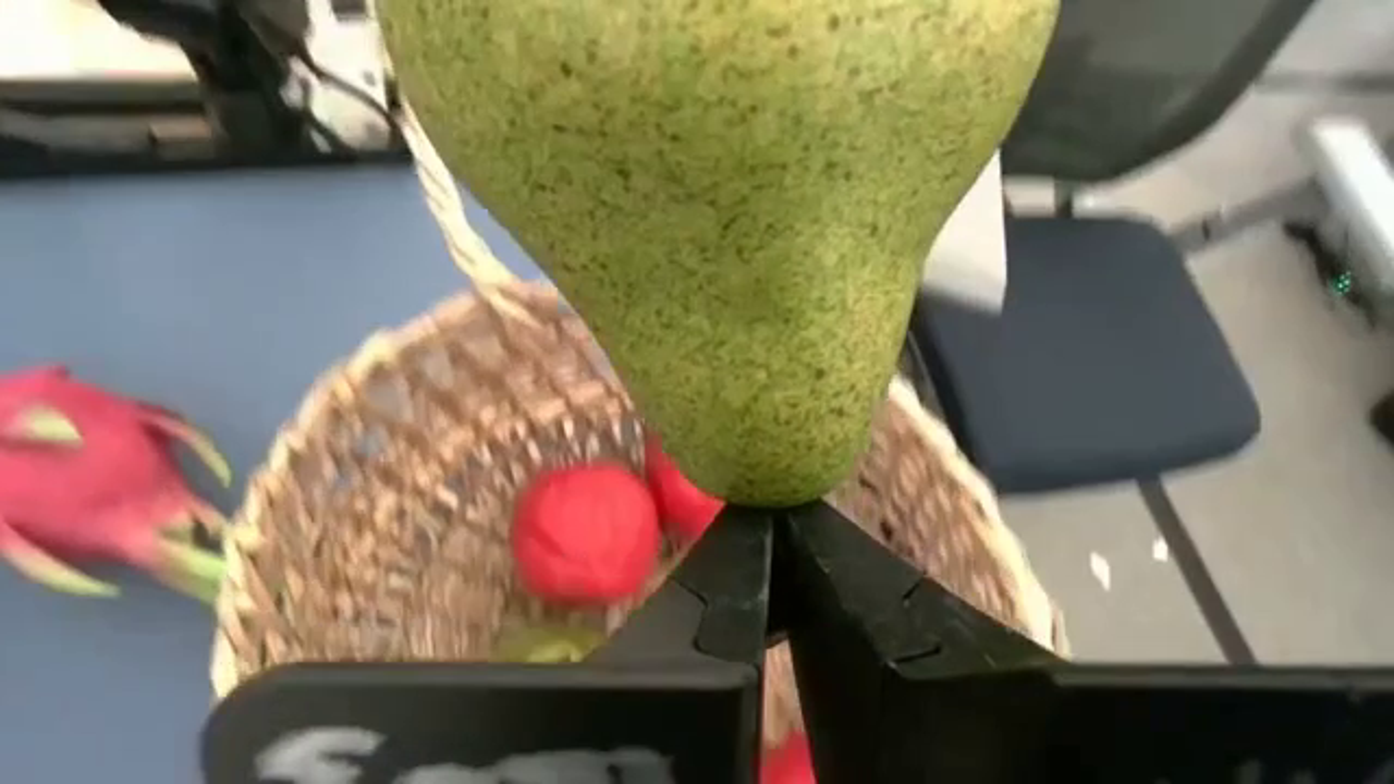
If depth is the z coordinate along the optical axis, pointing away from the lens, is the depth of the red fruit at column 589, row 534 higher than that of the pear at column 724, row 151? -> Yes
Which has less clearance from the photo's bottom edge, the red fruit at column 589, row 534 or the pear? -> The red fruit
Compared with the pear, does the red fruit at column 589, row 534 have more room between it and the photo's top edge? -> Yes
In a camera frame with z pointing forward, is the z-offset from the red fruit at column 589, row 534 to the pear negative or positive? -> Negative
